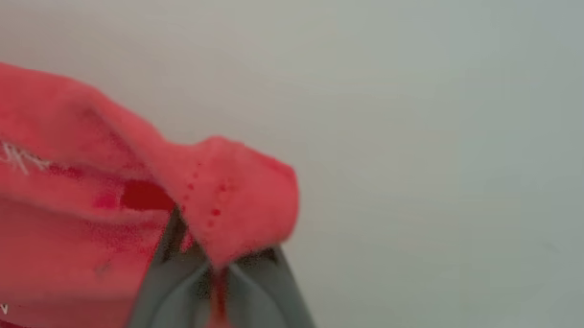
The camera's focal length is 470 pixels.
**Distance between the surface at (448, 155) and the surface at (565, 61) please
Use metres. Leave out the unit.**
0.073

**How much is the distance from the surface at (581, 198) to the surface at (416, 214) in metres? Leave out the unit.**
0.089

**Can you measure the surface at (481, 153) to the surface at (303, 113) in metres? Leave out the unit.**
0.103

